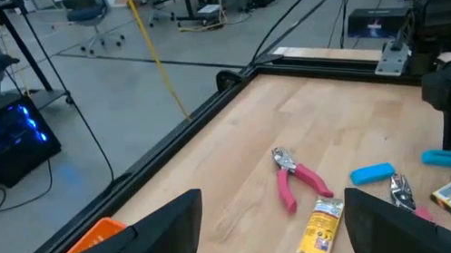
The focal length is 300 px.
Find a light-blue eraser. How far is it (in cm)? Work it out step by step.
Position in the image: (379, 171)
Edge pixels: (350, 178), (394, 168)
Apparent size = sqrt((394 - 350)^2 + (178 - 168)^2) = 45 px
True size: about 6.1 cm
Distance = focal length * true size / apparent size = 300 * 6.1 / 45 = 40.7 cm
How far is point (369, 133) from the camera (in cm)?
49.4
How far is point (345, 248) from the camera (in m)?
0.34
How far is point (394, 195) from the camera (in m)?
0.37
